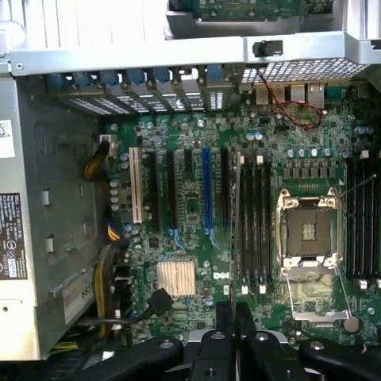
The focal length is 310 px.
What's the z-distance of the spot at (191, 71) from the camera? No need to be exact.
25 cm
What's the z-distance of the spot at (308, 111) from the camera? No need to be exact.
35 cm
What's the z-distance of the green motherboard at (193, 210) from the camera? No need to be exact.
37 cm
What's the z-distance of the ribbed silver heatsink at (176, 277) from the camera? No need to be exact.
37 cm
What's the z-distance of the grey power supply housing at (42, 160) from the camera? No need to be exact.
25 cm
What's the z-distance of the spot at (318, 294) from the camera? No need to be exact.
37 cm
